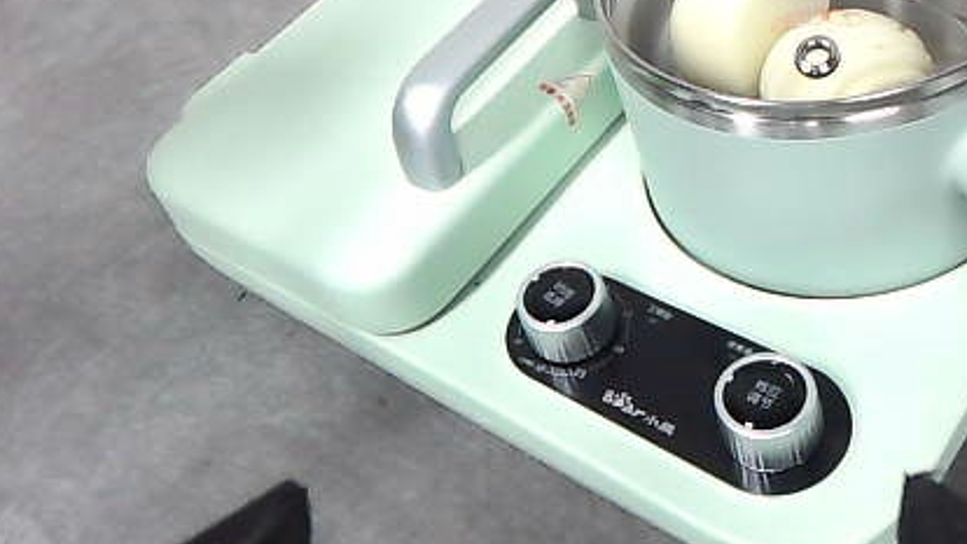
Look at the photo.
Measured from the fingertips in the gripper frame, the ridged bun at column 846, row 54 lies 8.1 centimeters to the right, 0.9 centimeters up and 24.7 centimeters forward.
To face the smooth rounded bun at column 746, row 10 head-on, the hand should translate 5.1 centimeters to the right and 1.9 centimeters up.
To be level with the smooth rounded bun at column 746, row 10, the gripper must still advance 28.1 centimeters.
